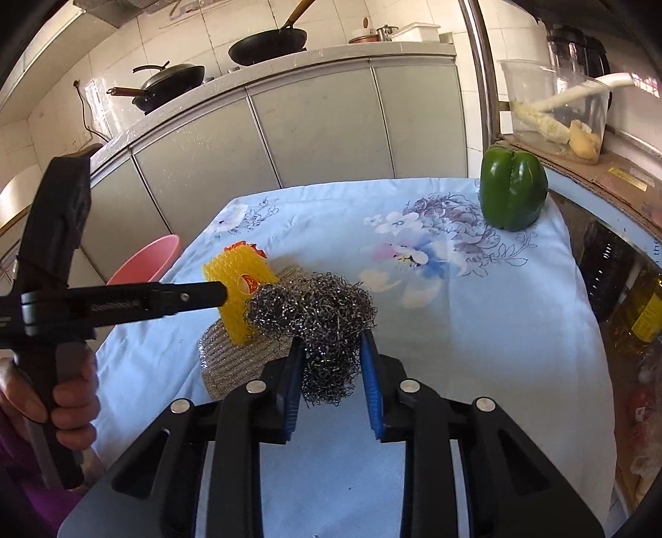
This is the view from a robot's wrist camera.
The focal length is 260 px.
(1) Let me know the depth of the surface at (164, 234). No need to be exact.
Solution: 70 centimeters
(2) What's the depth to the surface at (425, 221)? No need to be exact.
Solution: 27 centimeters
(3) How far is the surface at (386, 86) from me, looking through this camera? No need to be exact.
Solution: 65 centimeters
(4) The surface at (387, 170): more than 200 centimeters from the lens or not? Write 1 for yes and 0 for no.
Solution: 0
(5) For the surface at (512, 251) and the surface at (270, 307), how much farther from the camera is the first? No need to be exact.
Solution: 7 centimeters
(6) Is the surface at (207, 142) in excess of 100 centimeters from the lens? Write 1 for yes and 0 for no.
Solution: 0
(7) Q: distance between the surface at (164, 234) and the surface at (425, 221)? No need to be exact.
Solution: 79 centimeters
